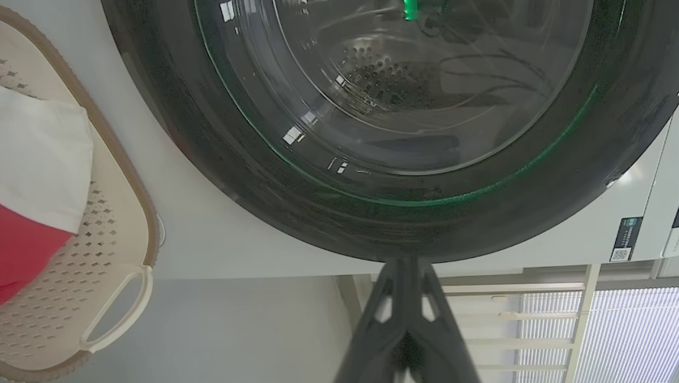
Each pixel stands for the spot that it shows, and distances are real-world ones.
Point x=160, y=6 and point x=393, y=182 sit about 27.8 cm from each other.
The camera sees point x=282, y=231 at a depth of 45.8 cm.
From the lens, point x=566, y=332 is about 170.2 cm away.
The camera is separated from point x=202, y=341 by 87.0 cm.
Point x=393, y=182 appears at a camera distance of 45.7 cm.
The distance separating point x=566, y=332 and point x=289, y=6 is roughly 192.6 cm.
